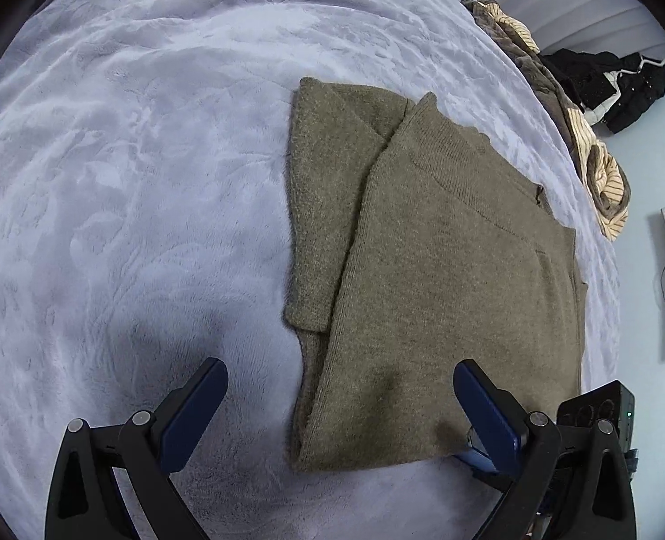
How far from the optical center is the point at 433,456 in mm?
141

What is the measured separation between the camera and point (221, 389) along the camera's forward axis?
10.0 centimetres

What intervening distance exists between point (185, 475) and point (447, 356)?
171mm

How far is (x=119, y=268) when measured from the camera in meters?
0.104

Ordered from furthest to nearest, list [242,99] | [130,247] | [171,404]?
1. [242,99]
2. [130,247]
3. [171,404]

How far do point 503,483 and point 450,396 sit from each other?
0.113 metres

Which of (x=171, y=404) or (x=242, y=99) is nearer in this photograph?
(x=171, y=404)

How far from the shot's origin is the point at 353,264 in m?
0.148

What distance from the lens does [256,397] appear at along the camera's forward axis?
11.9cm

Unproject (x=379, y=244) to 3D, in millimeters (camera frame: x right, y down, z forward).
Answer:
(27, -15, 158)

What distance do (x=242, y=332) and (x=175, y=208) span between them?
0.072 meters

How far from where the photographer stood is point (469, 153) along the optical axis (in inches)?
8.61

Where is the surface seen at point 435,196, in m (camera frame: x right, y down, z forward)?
(0.076, -0.055, 0.188)

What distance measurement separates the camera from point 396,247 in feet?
0.535

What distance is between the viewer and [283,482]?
0.110 m

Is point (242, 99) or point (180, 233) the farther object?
point (242, 99)

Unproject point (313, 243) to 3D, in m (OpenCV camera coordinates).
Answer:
(-0.010, -0.014, 0.140)

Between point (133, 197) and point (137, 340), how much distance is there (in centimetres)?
7.2

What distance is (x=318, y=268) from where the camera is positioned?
13.9cm

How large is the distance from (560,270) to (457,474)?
0.976 ft

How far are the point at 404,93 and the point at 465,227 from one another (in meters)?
0.130

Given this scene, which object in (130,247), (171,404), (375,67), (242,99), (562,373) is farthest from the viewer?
(562,373)

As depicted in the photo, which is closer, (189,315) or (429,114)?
(189,315)
